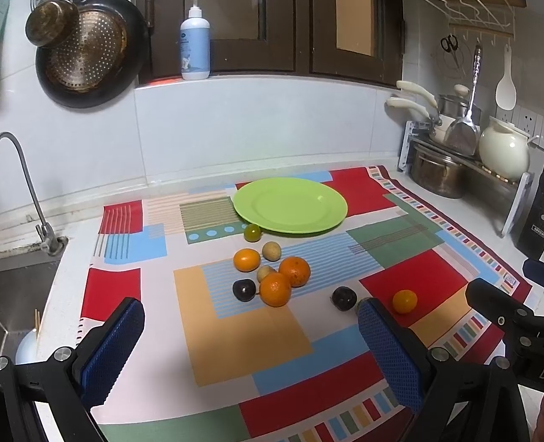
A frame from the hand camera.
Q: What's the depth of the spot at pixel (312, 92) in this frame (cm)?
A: 53.9
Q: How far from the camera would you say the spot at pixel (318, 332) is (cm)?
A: 27.3
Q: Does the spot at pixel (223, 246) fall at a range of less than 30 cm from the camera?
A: no
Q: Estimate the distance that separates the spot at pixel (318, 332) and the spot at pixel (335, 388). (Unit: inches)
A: 2.9
